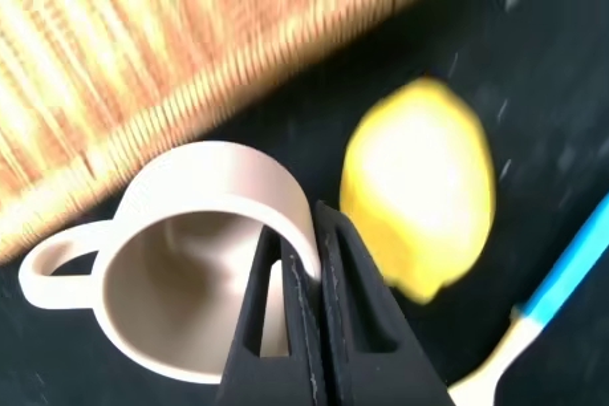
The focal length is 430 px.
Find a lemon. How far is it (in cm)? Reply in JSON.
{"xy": [417, 190], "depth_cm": 16.7}
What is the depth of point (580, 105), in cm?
20.2
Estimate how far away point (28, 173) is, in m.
0.23
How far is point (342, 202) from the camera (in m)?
0.18
